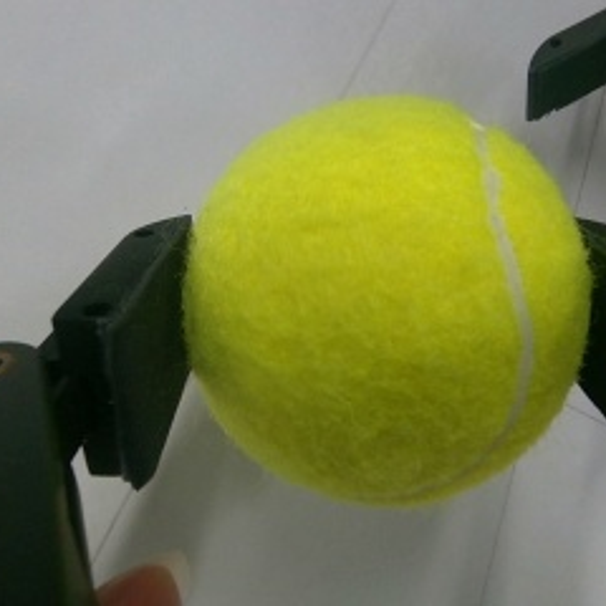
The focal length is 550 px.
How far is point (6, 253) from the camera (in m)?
0.14
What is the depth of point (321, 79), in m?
0.19
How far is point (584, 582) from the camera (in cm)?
14.9
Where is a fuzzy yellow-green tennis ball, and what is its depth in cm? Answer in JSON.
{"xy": [387, 281], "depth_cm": 7.6}
